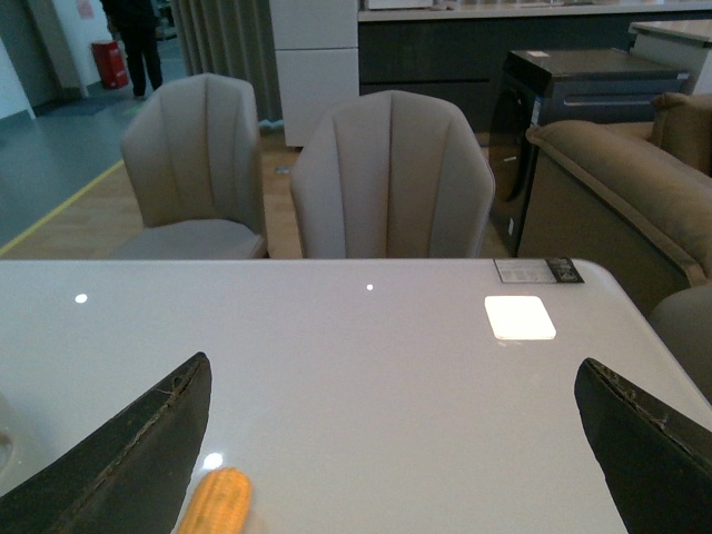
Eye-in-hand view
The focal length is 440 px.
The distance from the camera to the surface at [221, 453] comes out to 478mm.
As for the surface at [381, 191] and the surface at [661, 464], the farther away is the surface at [381, 191].
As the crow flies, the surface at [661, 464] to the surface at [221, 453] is 477mm.
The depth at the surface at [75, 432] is 503mm.
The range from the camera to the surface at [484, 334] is 649mm.
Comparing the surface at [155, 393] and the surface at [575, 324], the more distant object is the surface at [575, 324].
